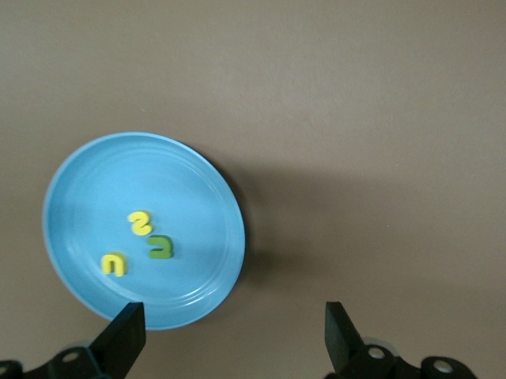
how wide would u say the blue plate at (88, 198) is
1) 0.195 meters 2) 0.383 meters
Answer:
1
distance from camera to the blue plate at (88, 198)?
1) 0.650 meters 2) 1.391 meters 3) 2.975 meters 4) 0.304 meters
Answer:
4
